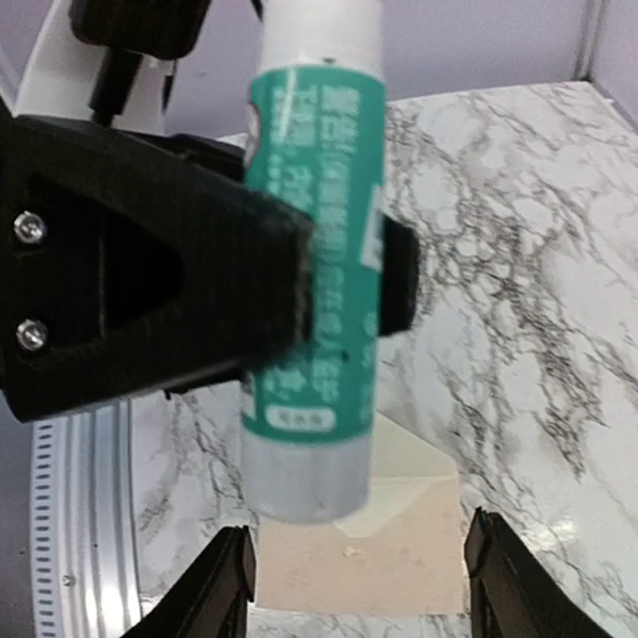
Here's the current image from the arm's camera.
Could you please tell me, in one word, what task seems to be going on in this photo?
Gluing
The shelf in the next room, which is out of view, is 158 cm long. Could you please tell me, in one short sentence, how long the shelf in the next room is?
The shelf in the next room is 158 cm long.
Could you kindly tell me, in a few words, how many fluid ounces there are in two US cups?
16 US fluid ounces
Give the horizontal offset in the image from the fingertips to the glue stick at pixel (344, 266).
1 millimetre left.
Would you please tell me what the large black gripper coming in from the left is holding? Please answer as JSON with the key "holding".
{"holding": "glue stick"}
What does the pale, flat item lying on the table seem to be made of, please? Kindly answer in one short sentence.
It seems to be made of paper.
